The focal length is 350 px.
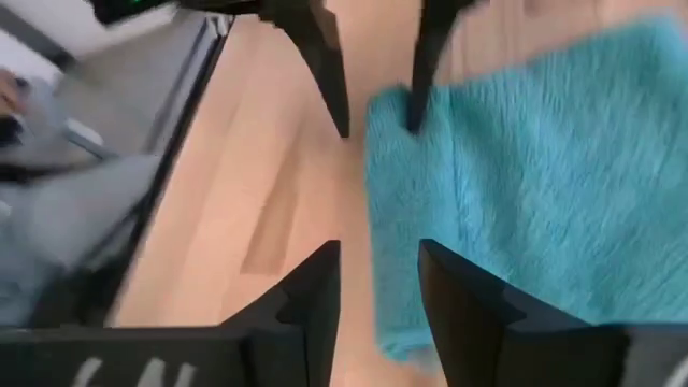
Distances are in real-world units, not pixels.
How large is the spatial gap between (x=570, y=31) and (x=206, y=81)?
0.286m

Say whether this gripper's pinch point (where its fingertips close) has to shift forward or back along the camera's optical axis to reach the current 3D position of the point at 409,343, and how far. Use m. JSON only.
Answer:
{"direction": "forward", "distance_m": 0.034}

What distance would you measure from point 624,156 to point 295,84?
208 mm

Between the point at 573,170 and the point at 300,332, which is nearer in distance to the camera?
the point at 300,332

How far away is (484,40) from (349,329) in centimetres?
18.3

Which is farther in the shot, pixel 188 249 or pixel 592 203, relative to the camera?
pixel 188 249

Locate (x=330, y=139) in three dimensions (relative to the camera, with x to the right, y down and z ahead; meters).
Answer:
(-0.011, -0.036, 0.227)

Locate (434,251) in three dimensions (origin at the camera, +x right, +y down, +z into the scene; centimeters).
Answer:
(2.3, 1.5, 9.4)

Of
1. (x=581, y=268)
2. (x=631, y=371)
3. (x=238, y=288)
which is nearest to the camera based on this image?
(x=631, y=371)

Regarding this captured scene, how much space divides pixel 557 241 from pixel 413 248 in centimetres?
6.0

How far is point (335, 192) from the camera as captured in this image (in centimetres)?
20.7

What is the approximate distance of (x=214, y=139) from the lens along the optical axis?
0.278 meters

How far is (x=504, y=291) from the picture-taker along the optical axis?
7.0cm

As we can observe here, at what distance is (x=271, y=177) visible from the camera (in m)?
0.234

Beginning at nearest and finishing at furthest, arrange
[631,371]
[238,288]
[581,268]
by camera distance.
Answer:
[631,371]
[581,268]
[238,288]

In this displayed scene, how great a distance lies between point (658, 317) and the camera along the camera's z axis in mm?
122

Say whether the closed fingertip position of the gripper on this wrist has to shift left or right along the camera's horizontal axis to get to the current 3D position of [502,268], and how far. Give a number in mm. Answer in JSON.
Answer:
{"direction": "right", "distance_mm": 56}

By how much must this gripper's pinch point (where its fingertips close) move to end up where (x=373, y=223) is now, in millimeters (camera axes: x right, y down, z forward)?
(2, -4, 69)

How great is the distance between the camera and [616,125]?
6.09 inches

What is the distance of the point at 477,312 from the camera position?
0.066 metres

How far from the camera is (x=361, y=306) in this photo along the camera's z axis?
17.1 centimetres

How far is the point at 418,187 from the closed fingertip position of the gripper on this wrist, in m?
0.072

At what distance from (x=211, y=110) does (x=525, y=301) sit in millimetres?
291

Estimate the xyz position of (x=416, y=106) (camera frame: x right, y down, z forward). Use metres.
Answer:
(0.035, -0.045, 0.177)

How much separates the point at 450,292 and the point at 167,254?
0.739ft

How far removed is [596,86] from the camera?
16.5 centimetres
